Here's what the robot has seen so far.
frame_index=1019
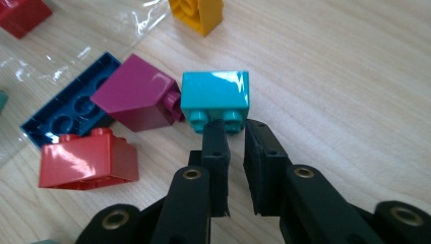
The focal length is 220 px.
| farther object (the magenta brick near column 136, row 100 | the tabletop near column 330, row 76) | tabletop |
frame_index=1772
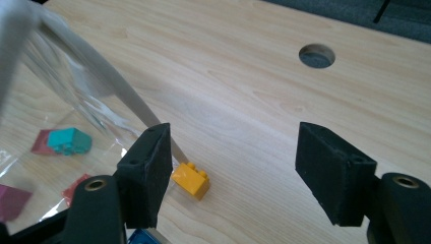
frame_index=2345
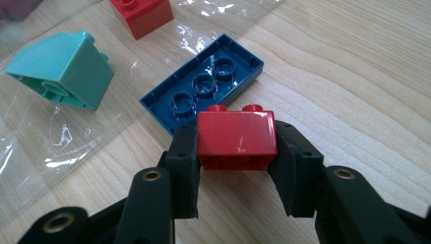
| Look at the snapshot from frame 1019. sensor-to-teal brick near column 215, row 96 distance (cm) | 10.4 |
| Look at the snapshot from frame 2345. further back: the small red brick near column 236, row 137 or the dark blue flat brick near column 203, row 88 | dark blue flat brick |
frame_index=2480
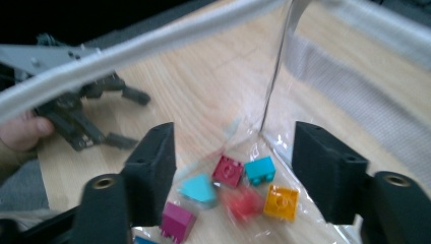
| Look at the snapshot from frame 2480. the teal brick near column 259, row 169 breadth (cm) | 3.3 |
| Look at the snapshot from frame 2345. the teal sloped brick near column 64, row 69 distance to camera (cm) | 10.5 |
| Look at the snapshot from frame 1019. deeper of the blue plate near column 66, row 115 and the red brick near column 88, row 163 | blue plate |
